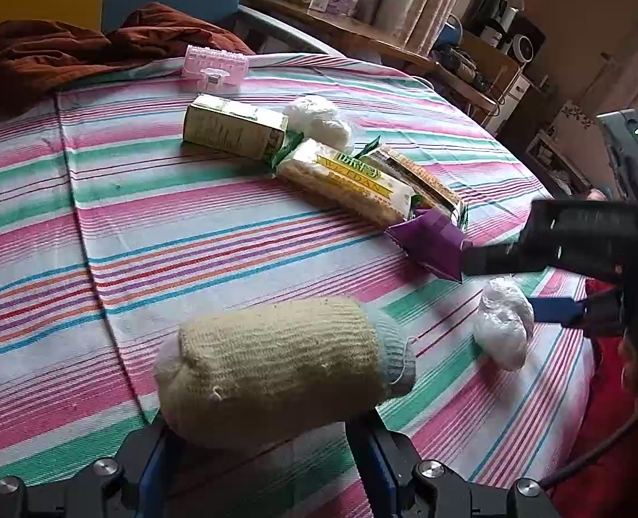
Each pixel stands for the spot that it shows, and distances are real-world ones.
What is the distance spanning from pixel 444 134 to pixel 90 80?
0.474 m

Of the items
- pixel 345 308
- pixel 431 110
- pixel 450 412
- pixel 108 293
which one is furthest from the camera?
pixel 431 110

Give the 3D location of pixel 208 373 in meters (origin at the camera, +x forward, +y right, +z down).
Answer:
(0.078, -0.026, 0.028)

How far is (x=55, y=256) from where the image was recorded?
133 millimetres

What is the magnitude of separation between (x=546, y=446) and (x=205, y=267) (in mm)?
244

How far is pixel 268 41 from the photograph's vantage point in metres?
1.132

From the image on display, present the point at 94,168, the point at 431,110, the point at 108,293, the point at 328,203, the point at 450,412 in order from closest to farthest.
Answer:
the point at 108,293, the point at 450,412, the point at 94,168, the point at 328,203, the point at 431,110

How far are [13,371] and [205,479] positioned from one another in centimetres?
8.8

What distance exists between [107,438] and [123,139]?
204mm

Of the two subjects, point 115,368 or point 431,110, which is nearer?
point 115,368

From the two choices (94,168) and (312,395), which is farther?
(94,168)

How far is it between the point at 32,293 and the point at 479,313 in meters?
0.247

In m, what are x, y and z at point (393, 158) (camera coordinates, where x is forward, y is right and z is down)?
(0.294, 0.067, -0.089)

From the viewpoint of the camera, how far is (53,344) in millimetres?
107

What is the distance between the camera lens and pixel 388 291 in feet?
0.668

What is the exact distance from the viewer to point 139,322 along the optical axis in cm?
13.1

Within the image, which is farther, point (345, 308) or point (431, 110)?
point (431, 110)

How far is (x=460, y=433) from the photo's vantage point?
0.509 feet

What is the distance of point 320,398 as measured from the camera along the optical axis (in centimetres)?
8.9

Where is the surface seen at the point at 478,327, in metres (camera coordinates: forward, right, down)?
(0.199, 0.101, 0.039)

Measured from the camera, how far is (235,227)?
0.628 feet

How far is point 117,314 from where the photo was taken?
128mm

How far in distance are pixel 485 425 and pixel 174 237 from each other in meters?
0.199
